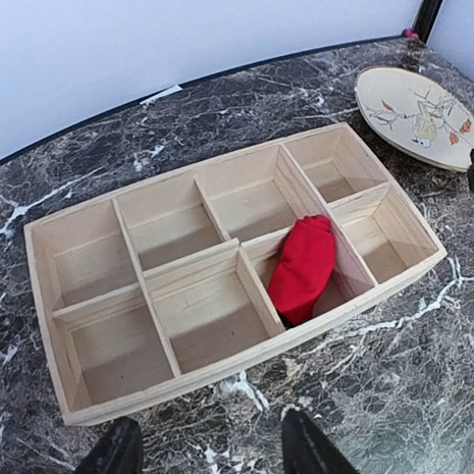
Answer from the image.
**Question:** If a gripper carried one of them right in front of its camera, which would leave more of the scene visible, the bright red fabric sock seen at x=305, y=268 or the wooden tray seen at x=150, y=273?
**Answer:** the bright red fabric sock

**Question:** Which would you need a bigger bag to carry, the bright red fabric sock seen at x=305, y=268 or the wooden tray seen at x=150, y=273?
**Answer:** the wooden tray

